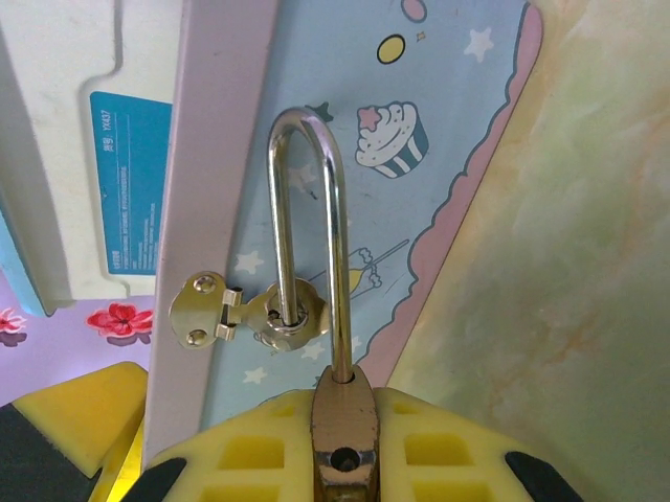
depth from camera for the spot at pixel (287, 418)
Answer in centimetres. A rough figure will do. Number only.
8
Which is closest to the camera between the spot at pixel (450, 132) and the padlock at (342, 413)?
padlock at (342, 413)
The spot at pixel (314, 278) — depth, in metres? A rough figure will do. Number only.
0.10
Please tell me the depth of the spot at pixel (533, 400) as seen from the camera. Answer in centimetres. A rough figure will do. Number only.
8
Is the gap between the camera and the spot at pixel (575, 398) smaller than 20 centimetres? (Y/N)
Y.
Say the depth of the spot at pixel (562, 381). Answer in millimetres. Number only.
79
